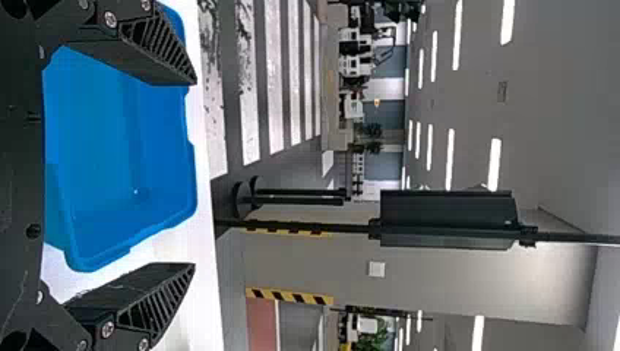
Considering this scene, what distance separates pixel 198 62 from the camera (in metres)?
0.667

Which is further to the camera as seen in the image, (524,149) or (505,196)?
(524,149)

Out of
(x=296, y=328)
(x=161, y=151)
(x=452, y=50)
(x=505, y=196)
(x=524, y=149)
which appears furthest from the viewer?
(x=452, y=50)

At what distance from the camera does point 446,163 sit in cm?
640.9

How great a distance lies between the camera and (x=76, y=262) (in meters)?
0.320

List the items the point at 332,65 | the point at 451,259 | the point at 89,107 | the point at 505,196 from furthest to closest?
the point at 332,65 > the point at 451,259 > the point at 505,196 > the point at 89,107

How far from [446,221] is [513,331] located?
107.49 inches

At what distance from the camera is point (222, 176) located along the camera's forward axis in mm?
2414

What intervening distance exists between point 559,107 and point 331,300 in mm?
2625

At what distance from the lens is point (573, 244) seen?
7.410 ft

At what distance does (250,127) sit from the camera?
2927 millimetres

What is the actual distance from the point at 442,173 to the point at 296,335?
4.332 meters

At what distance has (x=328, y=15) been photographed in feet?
21.254

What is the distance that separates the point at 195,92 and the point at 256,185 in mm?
2431

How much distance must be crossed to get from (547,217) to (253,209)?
2.656 m

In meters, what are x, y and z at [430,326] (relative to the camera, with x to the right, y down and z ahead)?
(2.782, 3.537, 7.274)

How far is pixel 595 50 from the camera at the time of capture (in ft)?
7.734

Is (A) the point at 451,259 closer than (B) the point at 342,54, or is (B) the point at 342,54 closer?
(A) the point at 451,259

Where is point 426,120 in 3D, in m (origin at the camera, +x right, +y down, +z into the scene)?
(3.095, -1.436, 8.442)

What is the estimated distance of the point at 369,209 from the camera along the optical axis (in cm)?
298.5

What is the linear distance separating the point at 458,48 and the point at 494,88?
85.35 inches

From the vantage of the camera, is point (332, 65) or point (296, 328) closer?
point (296, 328)

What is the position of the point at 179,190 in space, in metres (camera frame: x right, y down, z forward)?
(-0.218, 0.028, 0.524)
